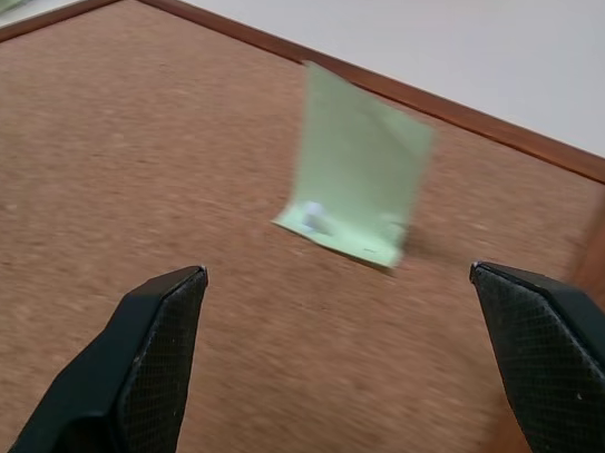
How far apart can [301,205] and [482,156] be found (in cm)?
9.4

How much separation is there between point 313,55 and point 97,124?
0.14 m

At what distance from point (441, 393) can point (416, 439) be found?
1.7 cm

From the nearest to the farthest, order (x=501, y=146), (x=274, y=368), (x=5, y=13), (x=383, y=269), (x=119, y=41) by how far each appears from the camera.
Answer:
1. (x=274, y=368)
2. (x=383, y=269)
3. (x=501, y=146)
4. (x=119, y=41)
5. (x=5, y=13)

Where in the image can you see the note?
[360, 161]

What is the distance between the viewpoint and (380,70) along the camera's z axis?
0.941ft

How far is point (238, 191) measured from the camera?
19.0cm

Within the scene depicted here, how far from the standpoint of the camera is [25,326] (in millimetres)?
143

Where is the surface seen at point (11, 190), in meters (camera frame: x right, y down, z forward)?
(-0.128, -0.016, 0.188)

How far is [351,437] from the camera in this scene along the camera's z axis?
4.75 inches

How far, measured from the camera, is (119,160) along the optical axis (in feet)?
0.67

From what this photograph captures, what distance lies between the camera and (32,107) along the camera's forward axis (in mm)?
234

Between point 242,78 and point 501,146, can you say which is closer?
point 501,146

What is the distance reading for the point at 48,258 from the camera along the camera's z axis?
163 mm

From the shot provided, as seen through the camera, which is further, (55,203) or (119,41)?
(119,41)

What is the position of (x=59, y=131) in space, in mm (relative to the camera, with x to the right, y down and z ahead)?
(-123, -48, 218)

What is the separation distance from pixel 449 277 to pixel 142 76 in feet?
0.69

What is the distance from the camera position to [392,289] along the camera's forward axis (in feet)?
0.51
